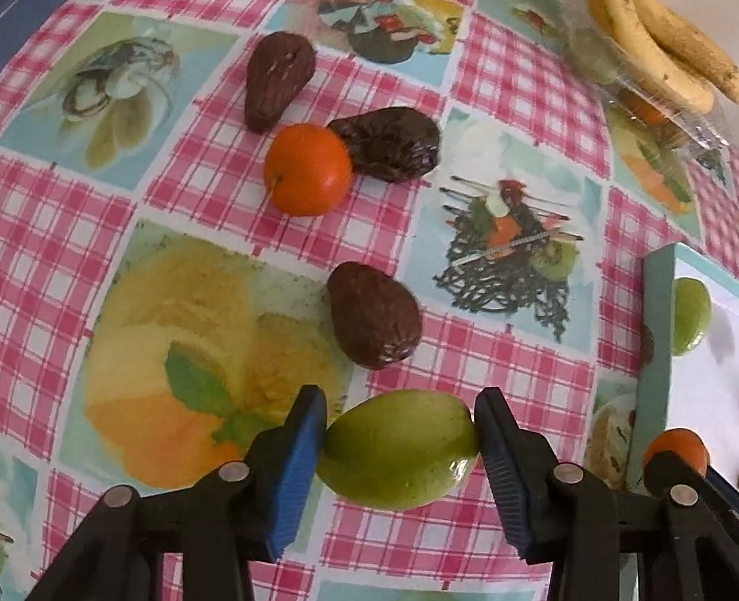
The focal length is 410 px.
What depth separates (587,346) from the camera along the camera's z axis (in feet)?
0.652

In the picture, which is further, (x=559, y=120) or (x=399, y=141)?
(x=559, y=120)

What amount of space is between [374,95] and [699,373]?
28.9 cm

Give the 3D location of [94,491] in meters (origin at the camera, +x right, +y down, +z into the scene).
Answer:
(-0.116, 0.080, 0.125)

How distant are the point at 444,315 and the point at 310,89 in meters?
0.137

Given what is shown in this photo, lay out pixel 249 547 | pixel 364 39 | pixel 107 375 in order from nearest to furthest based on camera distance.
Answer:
pixel 249 547
pixel 107 375
pixel 364 39

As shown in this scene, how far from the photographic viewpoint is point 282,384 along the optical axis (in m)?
0.158

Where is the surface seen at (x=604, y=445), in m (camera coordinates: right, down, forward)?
(0.130, 0.083, 0.188)

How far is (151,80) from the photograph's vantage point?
0.172 meters

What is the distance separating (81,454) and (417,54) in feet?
0.906

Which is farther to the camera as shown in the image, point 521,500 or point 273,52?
point 273,52

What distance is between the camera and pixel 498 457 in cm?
9.2

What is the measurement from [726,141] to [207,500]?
1.286 ft

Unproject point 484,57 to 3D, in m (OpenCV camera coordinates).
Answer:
(0.076, -0.164, 0.229)

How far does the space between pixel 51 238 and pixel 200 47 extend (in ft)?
0.433

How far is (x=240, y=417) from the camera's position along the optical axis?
0.493 feet

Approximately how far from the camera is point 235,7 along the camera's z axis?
7.59 inches

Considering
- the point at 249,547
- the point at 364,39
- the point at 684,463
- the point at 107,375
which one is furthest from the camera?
the point at 364,39

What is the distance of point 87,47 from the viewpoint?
0.166 metres

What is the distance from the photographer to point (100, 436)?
0.434 feet

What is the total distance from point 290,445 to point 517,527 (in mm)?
53

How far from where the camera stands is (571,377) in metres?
0.192
